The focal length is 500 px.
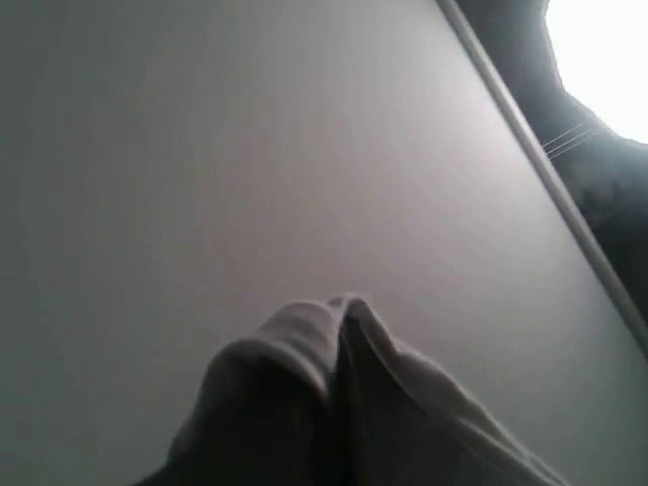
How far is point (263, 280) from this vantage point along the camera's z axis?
0.663 metres

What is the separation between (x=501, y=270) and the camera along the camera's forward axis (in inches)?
40.82

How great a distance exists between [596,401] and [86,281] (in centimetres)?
103.5

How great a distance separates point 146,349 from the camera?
0.539 metres

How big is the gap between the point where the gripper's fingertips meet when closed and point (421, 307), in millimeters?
739

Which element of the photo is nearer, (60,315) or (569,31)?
(60,315)

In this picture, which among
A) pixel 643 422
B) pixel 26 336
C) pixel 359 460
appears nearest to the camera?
pixel 359 460

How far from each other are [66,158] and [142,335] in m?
0.216

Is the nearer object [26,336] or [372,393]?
[372,393]

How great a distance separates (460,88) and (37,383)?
1.105 m

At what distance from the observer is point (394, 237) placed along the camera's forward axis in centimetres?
86.3

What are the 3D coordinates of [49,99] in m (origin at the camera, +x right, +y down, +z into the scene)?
(-0.314, -0.139, 0.579)

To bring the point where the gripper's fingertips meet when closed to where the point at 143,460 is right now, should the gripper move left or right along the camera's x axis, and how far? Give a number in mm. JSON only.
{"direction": "left", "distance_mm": 177}

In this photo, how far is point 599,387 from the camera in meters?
1.094

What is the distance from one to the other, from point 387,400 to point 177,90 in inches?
26.94

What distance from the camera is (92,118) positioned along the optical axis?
0.603 m

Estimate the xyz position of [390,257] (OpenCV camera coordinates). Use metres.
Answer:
(0.114, 0.062, 0.836)

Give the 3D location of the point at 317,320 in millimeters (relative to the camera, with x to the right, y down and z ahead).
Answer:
(-1, 23, 113)

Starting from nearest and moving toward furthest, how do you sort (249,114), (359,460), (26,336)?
(359,460), (26,336), (249,114)

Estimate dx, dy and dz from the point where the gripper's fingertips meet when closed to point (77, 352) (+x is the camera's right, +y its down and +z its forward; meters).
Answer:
(-0.244, 0.099, 0.378)

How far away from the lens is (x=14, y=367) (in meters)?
0.461

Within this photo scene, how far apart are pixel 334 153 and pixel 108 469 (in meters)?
0.562

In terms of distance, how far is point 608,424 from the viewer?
1055 mm

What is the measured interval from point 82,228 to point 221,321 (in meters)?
0.188

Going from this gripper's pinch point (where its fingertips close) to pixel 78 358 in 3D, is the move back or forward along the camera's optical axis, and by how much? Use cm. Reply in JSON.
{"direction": "forward", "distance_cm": 37.6}

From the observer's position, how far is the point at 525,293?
1.062 metres

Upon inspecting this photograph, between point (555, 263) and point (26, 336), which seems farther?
point (555, 263)
